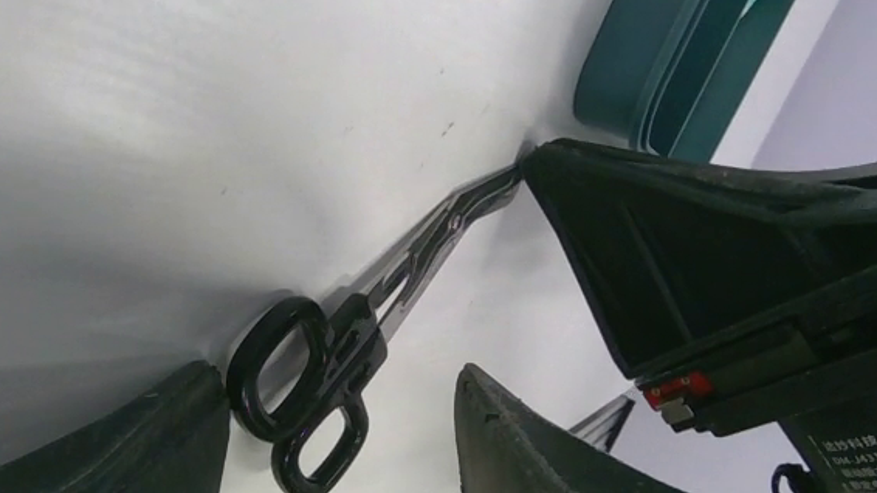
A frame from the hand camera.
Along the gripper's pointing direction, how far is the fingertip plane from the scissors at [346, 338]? 0.023 m.
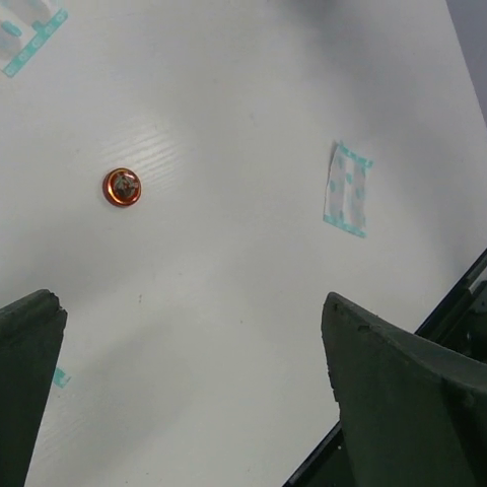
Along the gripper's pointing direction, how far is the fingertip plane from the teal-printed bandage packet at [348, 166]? 0.274 m.
